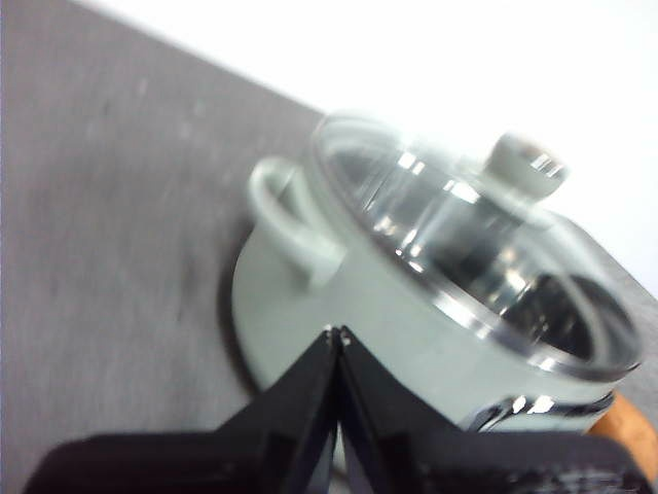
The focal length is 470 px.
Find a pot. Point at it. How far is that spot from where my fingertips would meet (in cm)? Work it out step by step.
Where the fingertips would meet: pixel (336, 342), depth ≈ 13.3 cm
Pot: pixel (389, 237), depth ≈ 21.8 cm
Forward = object depth - fingertip depth = 21.8 - 13.3 = 8.5 cm
Right of the fingertips ≈ 2.5 cm
Down from the fingertips ≈ -3.2 cm
Total distance = sqrt(forward^2 + right^2 + down^2) = sqrt(8.5^2 + 2.5^2 + (-3.2)^2) = 9.4 cm
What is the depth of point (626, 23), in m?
0.81
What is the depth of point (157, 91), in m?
0.54
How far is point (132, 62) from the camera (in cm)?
56.5
